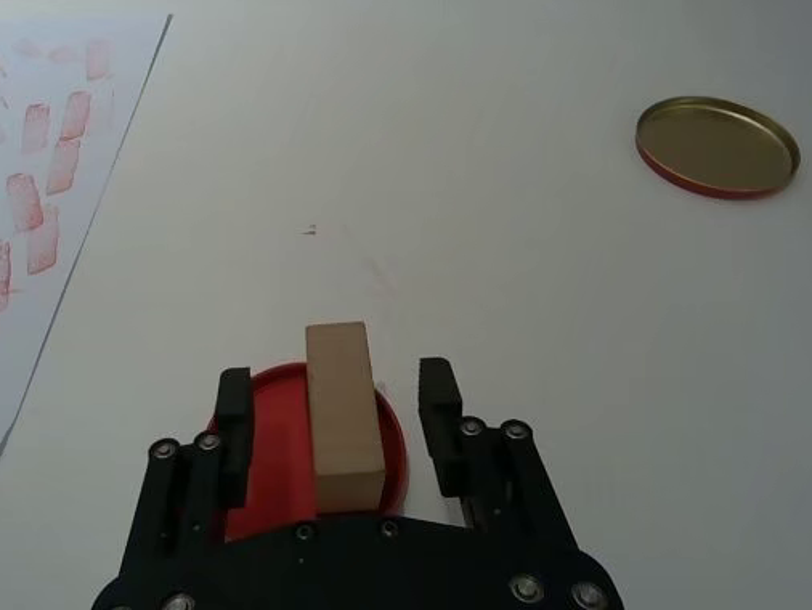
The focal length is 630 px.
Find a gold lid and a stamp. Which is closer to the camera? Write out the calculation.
Gold lid: pixel (716, 146), depth ≈ 29.3 cm
Stamp: pixel (341, 410), depth ≈ 16.0 cm
Depths: 16.0 < 29.3
Closer: stamp
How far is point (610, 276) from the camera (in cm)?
25.0
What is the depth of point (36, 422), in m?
0.220
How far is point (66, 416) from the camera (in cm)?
22.1
